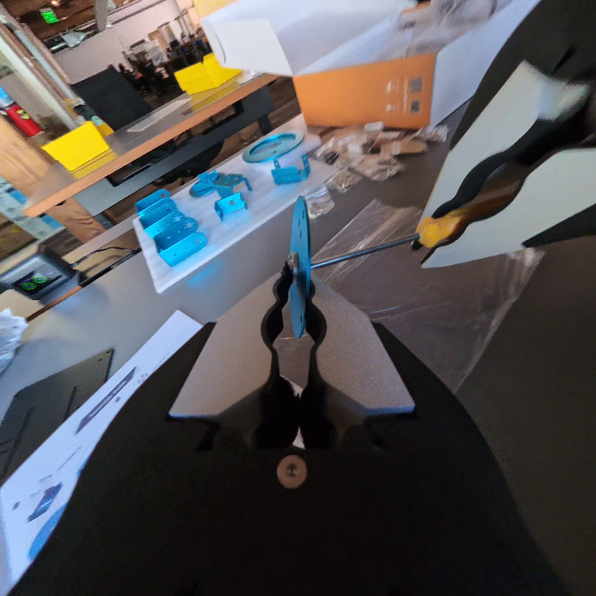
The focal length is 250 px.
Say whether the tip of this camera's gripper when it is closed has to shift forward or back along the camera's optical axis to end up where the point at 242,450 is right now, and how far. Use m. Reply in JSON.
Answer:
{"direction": "back", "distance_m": 0.098}

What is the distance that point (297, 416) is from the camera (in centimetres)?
18.1

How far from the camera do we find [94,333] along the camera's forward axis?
0.319 meters

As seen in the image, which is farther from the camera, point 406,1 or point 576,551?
point 406,1

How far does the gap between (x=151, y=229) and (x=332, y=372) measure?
1.393 ft

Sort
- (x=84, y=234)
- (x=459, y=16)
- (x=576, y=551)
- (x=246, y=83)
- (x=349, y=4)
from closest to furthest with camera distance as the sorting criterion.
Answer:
(x=576, y=551) → (x=459, y=16) → (x=349, y=4) → (x=246, y=83) → (x=84, y=234)

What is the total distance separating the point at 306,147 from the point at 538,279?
15.48 inches

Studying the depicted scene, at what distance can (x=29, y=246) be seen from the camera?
313.6cm

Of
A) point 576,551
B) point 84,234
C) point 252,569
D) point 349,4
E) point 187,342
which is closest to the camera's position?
point 252,569

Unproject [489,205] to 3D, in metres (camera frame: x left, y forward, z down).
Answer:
(-0.109, 0.143, -0.053)

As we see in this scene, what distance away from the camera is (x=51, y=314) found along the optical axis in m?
0.381

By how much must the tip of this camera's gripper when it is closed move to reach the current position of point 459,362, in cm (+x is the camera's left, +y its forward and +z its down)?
(-11.0, 1.7, 5.8)

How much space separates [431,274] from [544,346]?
0.088 m

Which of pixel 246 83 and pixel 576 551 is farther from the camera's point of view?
pixel 246 83

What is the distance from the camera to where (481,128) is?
122 mm

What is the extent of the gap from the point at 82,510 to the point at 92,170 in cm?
123.7

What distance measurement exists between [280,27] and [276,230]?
723mm

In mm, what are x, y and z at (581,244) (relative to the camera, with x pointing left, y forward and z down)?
(-220, 194, -42)

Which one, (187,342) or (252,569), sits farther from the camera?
(187,342)

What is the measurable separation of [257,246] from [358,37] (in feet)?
1.807

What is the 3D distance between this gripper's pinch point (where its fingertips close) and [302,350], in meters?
0.084

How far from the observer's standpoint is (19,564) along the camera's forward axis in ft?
0.577

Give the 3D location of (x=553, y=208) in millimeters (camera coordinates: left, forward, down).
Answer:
(-107, 105, -38)

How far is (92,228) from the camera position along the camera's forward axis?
210.6 centimetres

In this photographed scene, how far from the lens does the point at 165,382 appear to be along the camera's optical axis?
0.236 feet

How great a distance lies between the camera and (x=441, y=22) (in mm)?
438

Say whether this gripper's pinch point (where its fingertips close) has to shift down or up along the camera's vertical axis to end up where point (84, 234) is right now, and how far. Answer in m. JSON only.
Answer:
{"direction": "up", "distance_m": 0.519}
